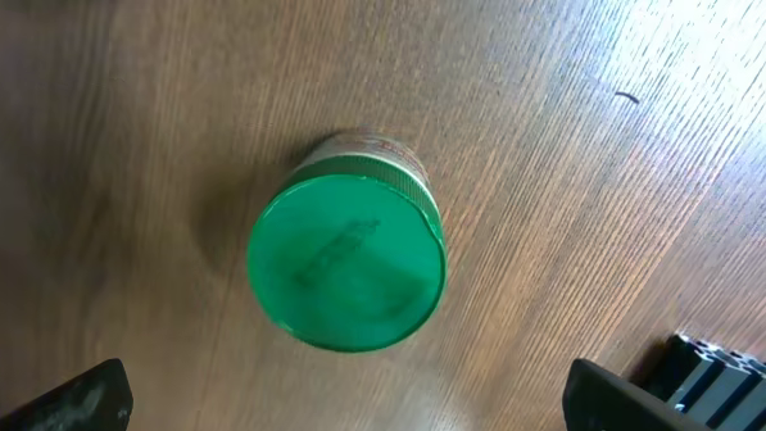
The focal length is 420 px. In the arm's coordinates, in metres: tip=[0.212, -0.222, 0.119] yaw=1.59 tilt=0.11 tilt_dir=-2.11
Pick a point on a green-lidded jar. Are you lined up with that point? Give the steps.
Green-lidded jar: pixel (348, 249)
Spot straight below the gripper: (364, 284)
Error right in the image ≈ -0.006 m
Error up in the image ≈ 0.012 m
Image right, in the arm's axes = (cos(yaw), sin(yaw)) = (cos(1.59), sin(1.59)) = (-0.019, 1.000)
Image up, in the arm's axes = (-sin(yaw), cos(yaw)) = (-1.000, -0.019)
Move = error right × image right + error up × image up = -0.006 × (-0.019, 1.000) + 0.012 × (-1.000, -0.019) = (-0.012, -0.006) m
Target = tip + move = (0.212, -0.222) + (-0.012, -0.006) = (0.200, -0.228) m
Length of the move = √((-0.012)² + (-0.006)²) = 0.013 m
Lined up (within 0.02 m)? 0.013 < 0.02, so yes
